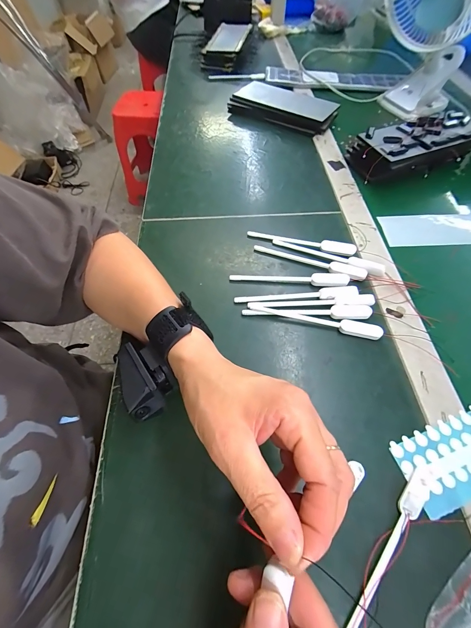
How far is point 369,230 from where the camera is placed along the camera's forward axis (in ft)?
1.288

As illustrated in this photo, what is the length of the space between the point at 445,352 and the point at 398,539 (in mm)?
185

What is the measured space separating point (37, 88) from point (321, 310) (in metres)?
1.791

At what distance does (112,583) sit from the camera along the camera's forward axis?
207mm

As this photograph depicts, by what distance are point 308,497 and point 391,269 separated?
0.291m

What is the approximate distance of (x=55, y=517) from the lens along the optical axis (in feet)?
0.840

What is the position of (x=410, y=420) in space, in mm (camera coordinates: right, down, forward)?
(166, 101, 264)

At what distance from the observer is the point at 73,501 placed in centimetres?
28.0

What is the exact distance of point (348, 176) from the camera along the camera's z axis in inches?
17.59

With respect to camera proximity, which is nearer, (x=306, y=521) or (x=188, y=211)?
(x=306, y=521)

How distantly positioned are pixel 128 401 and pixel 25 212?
17.1cm

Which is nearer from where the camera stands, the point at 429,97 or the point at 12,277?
the point at 12,277

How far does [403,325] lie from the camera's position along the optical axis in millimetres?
311

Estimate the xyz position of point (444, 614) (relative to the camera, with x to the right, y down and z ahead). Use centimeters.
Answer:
(12.6, 18.0, 17.1)

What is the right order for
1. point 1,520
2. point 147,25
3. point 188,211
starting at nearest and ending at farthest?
point 1,520
point 188,211
point 147,25

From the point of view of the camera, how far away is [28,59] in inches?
57.95

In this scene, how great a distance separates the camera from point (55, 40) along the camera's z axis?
1457mm

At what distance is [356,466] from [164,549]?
168mm

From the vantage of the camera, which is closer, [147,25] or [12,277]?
[12,277]

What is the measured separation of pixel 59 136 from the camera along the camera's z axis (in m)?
1.498

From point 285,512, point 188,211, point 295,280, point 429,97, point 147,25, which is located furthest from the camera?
point 147,25

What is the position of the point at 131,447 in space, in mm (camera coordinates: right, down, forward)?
(-94, 120, 253)

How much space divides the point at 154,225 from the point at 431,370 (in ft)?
1.278
